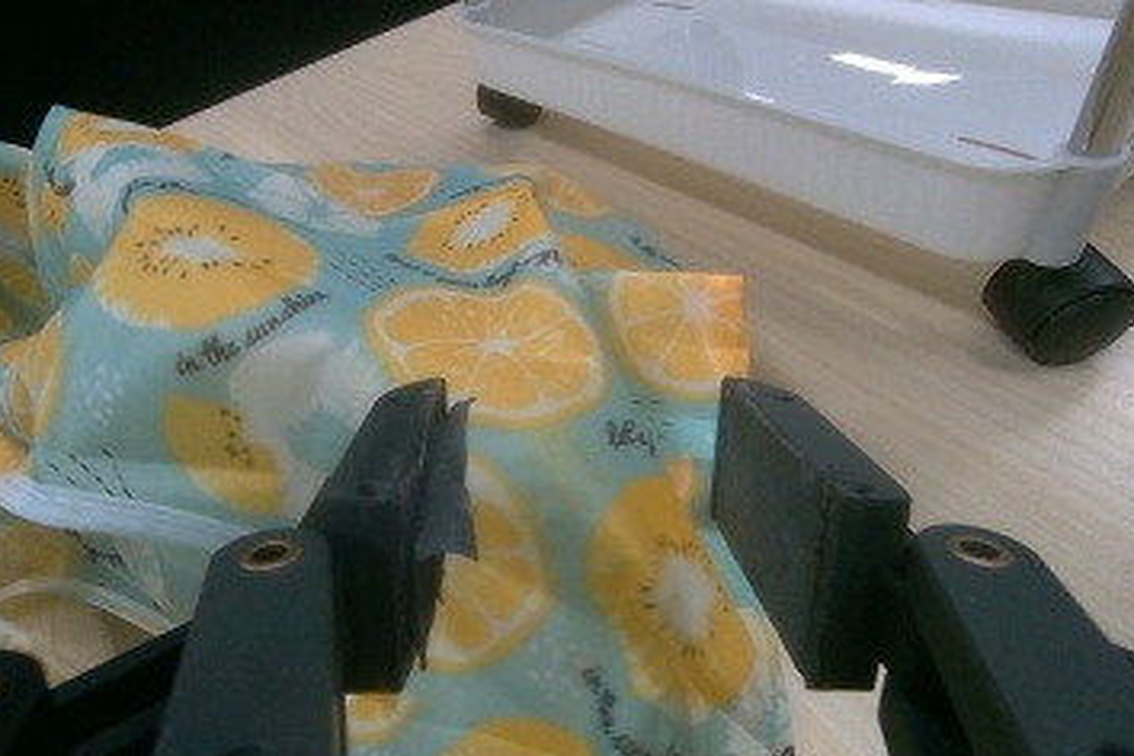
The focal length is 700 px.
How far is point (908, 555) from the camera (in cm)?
7.0
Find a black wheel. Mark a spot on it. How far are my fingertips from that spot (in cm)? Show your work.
Where the fingertips would meet: pixel (576, 424), depth ≈ 11.2 cm
Black wheel: pixel (1061, 305), depth ≈ 21.4 cm
Ahead = object depth − fingertip depth = 21.4 − 11.2 = 10.2 cm
Right of the fingertips ≈ 15.9 cm
Down from the fingertips ≈ -3.1 cm
Distance = √(ahead² + right² + down²) = √(10.2² + 15.9² + (-3.1)²) = 19.1 cm
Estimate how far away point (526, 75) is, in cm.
37.5
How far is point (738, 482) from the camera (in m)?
0.096
